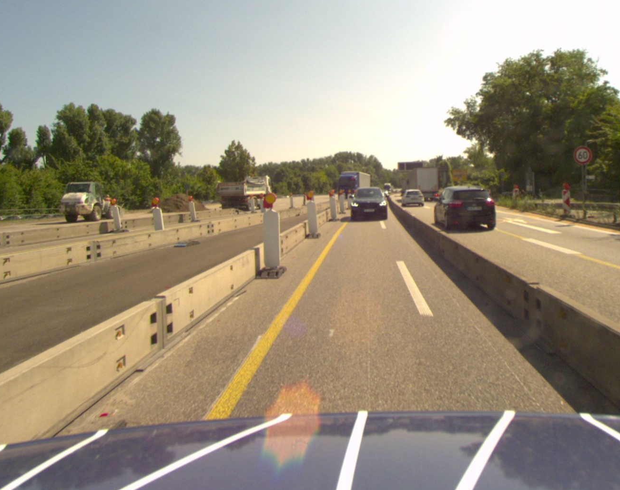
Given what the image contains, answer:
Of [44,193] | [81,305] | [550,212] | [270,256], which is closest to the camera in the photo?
[81,305]

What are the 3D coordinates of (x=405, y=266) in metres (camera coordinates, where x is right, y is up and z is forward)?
(2.16, -0.46, 9.37)

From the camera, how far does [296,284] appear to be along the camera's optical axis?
8131mm

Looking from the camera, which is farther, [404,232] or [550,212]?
[550,212]

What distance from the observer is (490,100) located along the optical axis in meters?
51.3

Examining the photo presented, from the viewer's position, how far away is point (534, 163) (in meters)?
42.1

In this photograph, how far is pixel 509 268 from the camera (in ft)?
28.4

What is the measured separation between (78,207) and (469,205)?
25.4 m

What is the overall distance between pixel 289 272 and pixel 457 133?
61.9 meters

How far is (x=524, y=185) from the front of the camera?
46.9 metres

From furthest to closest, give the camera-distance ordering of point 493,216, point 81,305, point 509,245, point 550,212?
point 550,212 > point 493,216 > point 509,245 > point 81,305

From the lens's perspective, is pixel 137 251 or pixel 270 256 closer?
pixel 270 256

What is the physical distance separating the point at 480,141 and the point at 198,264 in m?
64.6

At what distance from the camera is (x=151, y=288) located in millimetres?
8621

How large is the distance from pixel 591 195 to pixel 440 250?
100.0 feet

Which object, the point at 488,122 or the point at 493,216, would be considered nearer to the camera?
the point at 493,216

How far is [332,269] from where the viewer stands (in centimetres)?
940

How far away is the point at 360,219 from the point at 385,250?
36.7 ft

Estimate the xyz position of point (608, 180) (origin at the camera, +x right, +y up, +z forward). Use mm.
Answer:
(24549, 5121, 32166)

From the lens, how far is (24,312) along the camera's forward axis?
7.42 meters

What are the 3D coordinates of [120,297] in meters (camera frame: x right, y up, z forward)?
(-3.11, -0.84, 8.01)

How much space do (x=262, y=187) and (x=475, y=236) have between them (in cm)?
3018

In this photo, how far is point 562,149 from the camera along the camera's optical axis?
3815 cm
